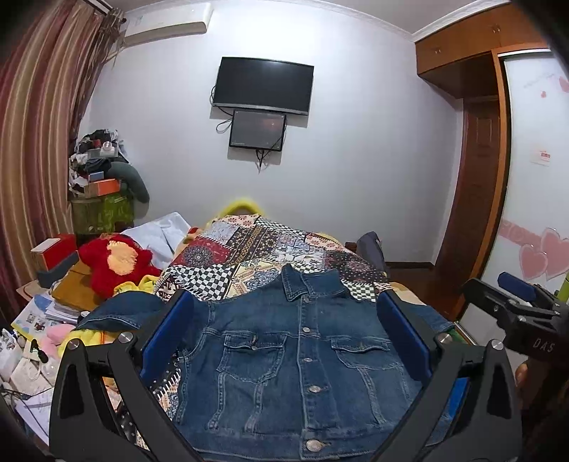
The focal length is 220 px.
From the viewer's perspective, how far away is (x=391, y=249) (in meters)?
2.048

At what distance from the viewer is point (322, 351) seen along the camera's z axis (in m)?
0.386

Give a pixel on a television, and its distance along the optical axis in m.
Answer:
[263,85], 1.402 m

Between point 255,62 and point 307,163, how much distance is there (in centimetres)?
95.3

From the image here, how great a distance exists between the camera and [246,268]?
0.674 metres

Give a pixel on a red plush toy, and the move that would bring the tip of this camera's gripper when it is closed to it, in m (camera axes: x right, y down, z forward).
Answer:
(110, 263), offset (-0.554, 0.075, 0.392)

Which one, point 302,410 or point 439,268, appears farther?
point 439,268

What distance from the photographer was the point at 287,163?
5.532 feet

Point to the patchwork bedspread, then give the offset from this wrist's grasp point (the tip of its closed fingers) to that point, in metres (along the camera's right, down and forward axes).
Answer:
(267, 242), offset (-0.073, 0.019, 0.761)

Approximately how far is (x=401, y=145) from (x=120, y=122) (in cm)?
259.9

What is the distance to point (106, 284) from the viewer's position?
1.554 ft

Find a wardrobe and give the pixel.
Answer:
[473, 178]

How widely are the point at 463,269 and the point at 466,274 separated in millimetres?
61

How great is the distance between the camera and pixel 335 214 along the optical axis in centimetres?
186.7

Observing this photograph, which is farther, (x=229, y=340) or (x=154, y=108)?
(x=154, y=108)

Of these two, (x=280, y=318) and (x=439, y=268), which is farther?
(x=439, y=268)

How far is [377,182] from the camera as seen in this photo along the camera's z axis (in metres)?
1.807

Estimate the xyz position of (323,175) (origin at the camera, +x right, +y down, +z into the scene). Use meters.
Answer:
(0.319, -0.440, 1.745)

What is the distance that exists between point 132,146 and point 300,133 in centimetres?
147.0

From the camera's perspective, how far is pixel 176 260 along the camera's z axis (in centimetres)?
68.3

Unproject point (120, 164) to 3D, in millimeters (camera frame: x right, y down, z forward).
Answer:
(-1272, -501, 1270)

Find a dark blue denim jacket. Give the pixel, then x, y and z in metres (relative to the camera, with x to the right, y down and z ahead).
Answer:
[285,373], at (0.000, 0.242, 0.307)
